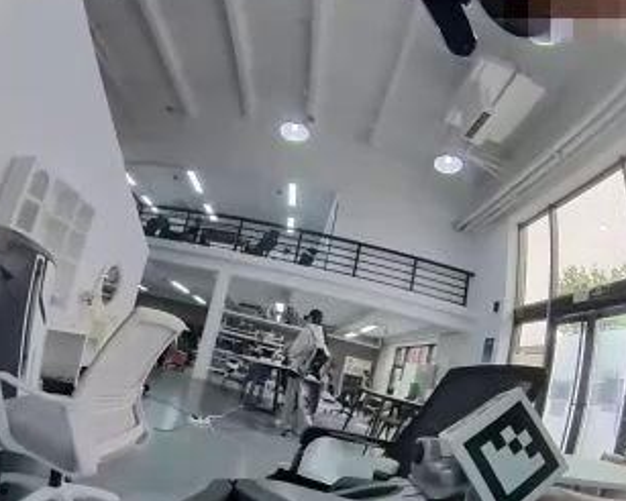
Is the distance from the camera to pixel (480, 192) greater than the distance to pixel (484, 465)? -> yes
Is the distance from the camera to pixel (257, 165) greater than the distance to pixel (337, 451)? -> yes
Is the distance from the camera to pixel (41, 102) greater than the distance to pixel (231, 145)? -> no
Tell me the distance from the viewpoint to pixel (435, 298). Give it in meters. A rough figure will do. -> 6.1 meters from the camera.
